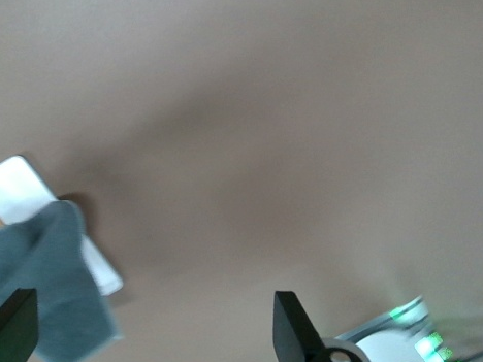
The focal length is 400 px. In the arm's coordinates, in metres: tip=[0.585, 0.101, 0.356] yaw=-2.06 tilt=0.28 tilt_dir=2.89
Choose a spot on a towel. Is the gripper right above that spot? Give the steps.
Towel: pixel (34, 253)
Where the gripper would land: (155, 96)
Offset right in the image ≈ -0.132 m
Offset up in the image ≈ -0.130 m
Image right, in the arm's axes = (cos(yaw), sin(yaw)) = (cos(-2.06), sin(-2.06)) = (-0.470, -0.883)
Image up, in the arm's axes = (-sin(yaw), cos(yaw)) = (0.883, -0.470)
Move = offset right · image right + offset up · image up = -0.132 · (-0.470, -0.883) + (-0.130) · (0.883, -0.470) = (-0.053, 0.178) m
Goal = tip + move = (0.585, 0.101) + (-0.053, 0.178) = (0.532, 0.279) m
Length of the move = √((-0.053)² + 0.178²) = 0.186 m
Lined up (within 0.02 m)? 0.186 ≥ 0.02, so no
